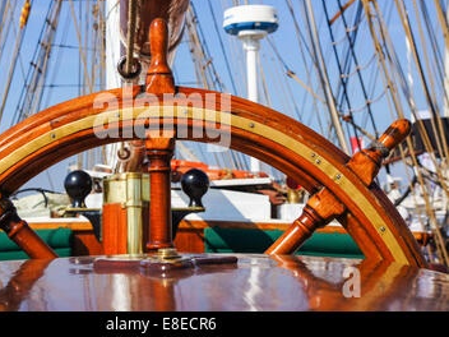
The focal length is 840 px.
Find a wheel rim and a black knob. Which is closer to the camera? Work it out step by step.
Wheel rim: at (185, 118), depth: about 173.9 cm
Black knob: at (195, 185), depth: about 242.1 cm
Compare the depths: 173.9 < 242.1
Closer to the camera: wheel rim
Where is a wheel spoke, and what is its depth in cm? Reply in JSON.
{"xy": [329, 202], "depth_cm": 177.7}
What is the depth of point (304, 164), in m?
1.765
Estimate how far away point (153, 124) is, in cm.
174.7
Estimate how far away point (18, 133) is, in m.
1.784
